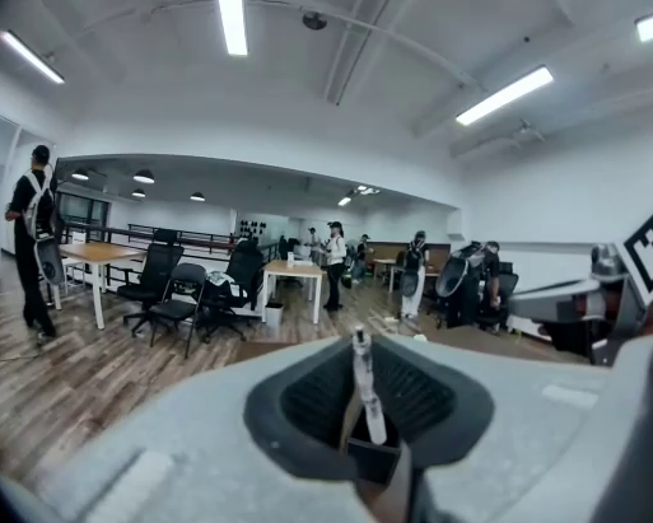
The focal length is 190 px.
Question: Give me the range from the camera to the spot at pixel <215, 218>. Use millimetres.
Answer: 4109 mm

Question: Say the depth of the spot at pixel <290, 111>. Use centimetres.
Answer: 235.1 cm

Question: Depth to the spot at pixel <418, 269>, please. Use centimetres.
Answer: 295.7 cm

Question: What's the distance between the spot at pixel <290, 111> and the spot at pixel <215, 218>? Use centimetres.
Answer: 291.4 cm

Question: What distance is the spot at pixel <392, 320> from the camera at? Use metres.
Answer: 2.971 m

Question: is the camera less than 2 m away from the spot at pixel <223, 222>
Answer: no

